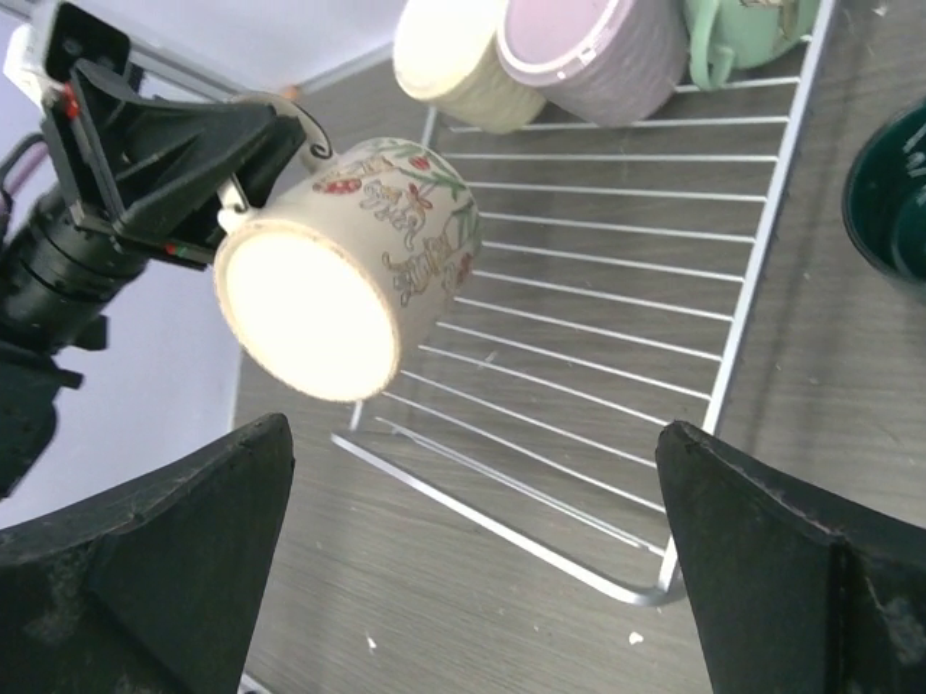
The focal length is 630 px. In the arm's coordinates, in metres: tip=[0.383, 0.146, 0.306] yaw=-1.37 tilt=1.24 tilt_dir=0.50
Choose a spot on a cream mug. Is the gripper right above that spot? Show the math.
Cream mug: at (342, 266)
Spot straight below the gripper: (806, 478)
Gap right in the image ~ -0.110 m
Gap up in the image ~ 0.084 m
Image right, in the arm's axes = (cos(yaw), sin(yaw)) = (cos(-1.37), sin(-1.37)) = (0.199, -0.980)
Image up, in the arm's axes = (-sin(yaw), cos(yaw)) = (0.980, 0.199)
Move = gap right * image right + gap up * image up = -0.110 * (0.199, -0.980) + 0.084 * (0.980, 0.199) = (0.060, 0.125) m
Goal = tip + move = (0.383, 0.146) + (0.060, 0.125) = (0.443, 0.271) m
Distance to move = sqrt(0.060**2 + 0.125**2) = 0.139 m
Lined up (within 0.02 m)? 0.139 >= 0.02, so no
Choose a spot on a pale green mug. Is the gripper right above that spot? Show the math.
Pale green mug: at (742, 29)
Spot straight below the gripper: (806, 478)
Gap right in the image ~ 0.020 m, after correcting for the viewing angle (in raw pixels, the point is left of the landing spot)
Gap up in the image ~ 0.243 m
Image right, in the arm's axes = (cos(yaw), sin(yaw)) = (cos(-1.37), sin(-1.37)) = (0.199, -0.980)
Image up, in the arm's axes = (-sin(yaw), cos(yaw)) = (0.980, 0.199)
Move = gap right * image right + gap up * image up = 0.020 * (0.199, -0.980) + 0.243 * (0.980, 0.199) = (0.242, 0.029) m
Goal = tip + move = (0.383, 0.146) + (0.242, 0.029) = (0.625, 0.175) m
Distance to move = sqrt(0.242**2 + 0.029**2) = 0.244 m
Lined up (within 0.02 m)? 0.244 >= 0.02, so no
